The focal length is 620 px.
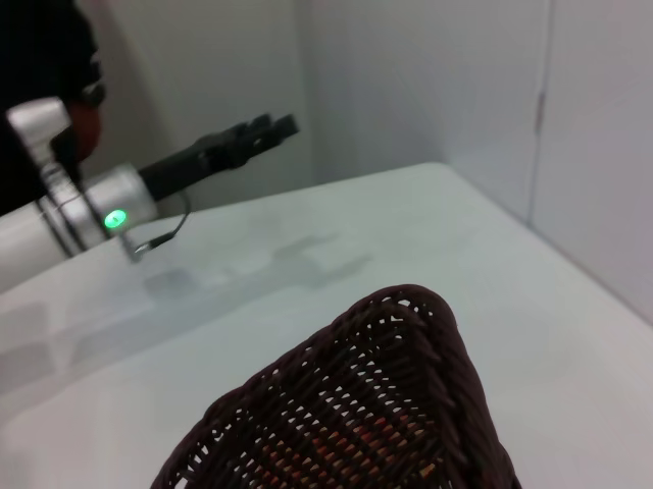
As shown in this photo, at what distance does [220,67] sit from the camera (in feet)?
4.079

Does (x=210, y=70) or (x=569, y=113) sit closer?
(x=569, y=113)

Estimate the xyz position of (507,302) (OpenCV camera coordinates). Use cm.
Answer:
(17.8, 5.8, 63.5)

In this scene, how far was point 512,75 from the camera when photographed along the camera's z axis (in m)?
0.695

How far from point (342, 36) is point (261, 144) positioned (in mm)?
649

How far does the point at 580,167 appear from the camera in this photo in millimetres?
628

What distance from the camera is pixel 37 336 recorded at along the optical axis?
640mm

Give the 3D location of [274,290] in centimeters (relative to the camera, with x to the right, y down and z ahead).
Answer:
(-6.4, 4.9, 67.7)

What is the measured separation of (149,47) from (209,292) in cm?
67.9

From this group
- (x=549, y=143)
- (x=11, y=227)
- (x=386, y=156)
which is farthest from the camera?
(x=386, y=156)

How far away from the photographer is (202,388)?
0.560m

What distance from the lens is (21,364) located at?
1.988 feet

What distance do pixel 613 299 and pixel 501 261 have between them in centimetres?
12.1

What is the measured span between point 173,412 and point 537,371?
321 mm

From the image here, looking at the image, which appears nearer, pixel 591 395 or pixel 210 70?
pixel 591 395

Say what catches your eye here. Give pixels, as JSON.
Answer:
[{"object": "basket", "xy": [387, 406]}]

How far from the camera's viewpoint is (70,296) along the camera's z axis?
69.4cm

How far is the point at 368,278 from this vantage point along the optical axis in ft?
2.251
